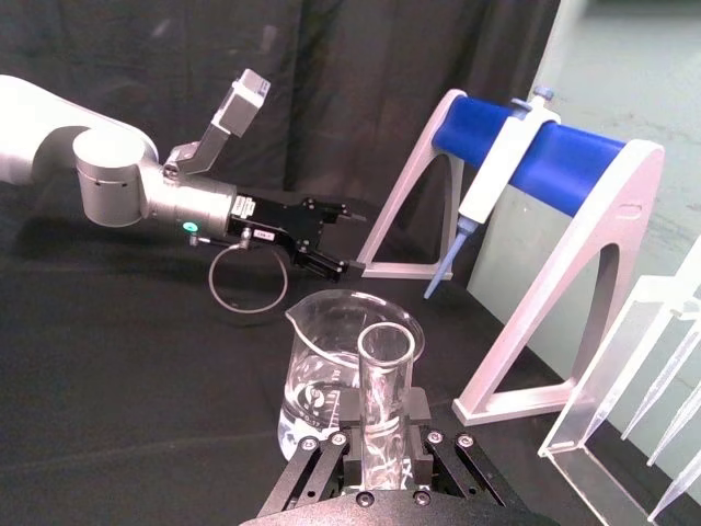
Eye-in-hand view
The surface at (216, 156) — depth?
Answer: ~39.3 centimetres
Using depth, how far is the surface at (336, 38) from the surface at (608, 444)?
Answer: ~76.7 centimetres
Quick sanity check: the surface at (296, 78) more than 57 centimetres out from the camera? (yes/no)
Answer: yes
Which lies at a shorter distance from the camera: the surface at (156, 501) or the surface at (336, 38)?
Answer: the surface at (156, 501)
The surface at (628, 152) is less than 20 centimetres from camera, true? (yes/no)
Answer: no
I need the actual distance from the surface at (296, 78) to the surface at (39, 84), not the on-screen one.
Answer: ~43.2 centimetres
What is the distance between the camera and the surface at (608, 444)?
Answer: ~42.6 centimetres
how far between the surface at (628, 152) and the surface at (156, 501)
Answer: ~42.5 centimetres
